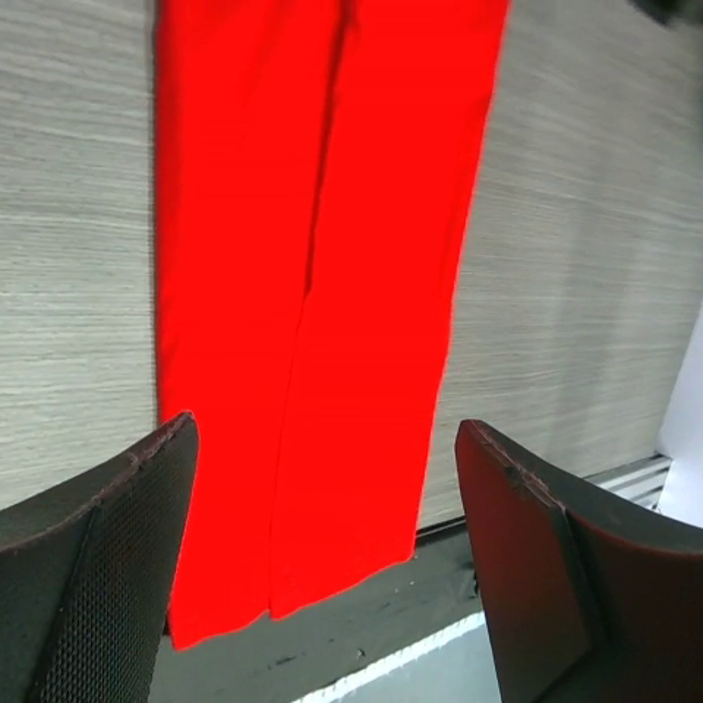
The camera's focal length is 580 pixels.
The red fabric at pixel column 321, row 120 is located 206 mm from the end effector's fingertips.
